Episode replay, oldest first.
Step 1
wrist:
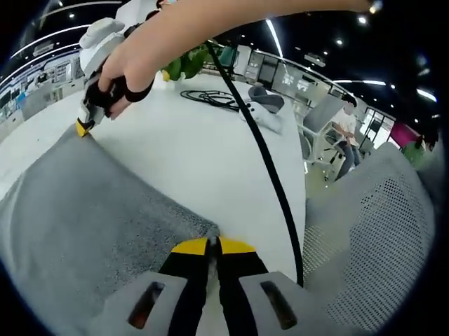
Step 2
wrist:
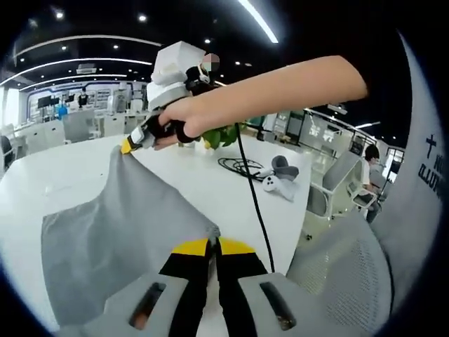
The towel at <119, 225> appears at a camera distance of 0.227 m.
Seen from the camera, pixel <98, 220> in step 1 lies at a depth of 0.107 m.
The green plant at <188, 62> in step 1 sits 0.413 m from the camera.
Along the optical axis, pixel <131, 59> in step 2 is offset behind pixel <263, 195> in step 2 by 2.885 m.
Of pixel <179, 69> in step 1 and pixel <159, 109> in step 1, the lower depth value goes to pixel <159, 109> in step 1.
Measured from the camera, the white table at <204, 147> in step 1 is 0.251 m away.
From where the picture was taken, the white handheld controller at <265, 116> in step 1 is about 0.379 m away.
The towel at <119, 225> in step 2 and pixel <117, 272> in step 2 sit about 0.098 m from each other.
